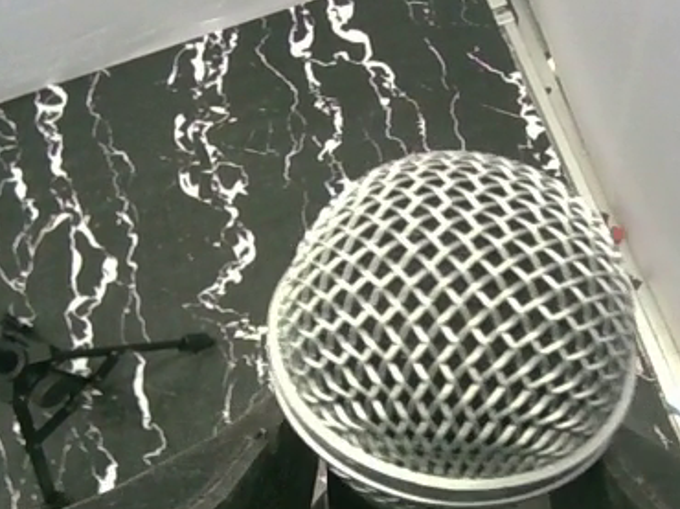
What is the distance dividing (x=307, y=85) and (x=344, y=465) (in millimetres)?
546

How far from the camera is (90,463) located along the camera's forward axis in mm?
528

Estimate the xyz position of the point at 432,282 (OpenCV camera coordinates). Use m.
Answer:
(0.012, 0.003, 0.090)

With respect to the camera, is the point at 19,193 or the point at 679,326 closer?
the point at 679,326

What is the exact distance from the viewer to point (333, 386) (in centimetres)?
9.2

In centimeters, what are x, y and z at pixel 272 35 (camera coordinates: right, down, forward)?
(-5.5, -18.5, 63.6)

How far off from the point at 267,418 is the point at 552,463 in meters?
0.049

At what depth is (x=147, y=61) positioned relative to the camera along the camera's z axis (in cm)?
65.0

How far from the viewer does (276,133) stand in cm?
60.0

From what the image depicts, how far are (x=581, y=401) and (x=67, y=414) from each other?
501 mm

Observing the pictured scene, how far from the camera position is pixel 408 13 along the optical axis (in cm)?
61.9

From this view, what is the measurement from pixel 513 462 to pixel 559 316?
1.9cm

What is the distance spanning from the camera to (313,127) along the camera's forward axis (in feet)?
1.952

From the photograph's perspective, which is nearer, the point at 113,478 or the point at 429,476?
the point at 429,476

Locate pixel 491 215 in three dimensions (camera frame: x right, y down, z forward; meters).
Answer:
(0.020, -0.005, 0.094)

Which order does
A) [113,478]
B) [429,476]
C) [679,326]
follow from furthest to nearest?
[113,478] → [679,326] → [429,476]

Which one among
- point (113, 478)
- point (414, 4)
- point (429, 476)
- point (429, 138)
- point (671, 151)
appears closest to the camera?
point (429, 476)

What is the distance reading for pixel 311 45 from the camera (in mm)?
626

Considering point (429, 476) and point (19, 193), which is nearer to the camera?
point (429, 476)

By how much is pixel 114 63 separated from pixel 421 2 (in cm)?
26.8

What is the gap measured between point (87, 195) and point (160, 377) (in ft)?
0.554

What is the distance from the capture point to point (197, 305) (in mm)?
557

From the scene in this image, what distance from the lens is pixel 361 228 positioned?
97mm
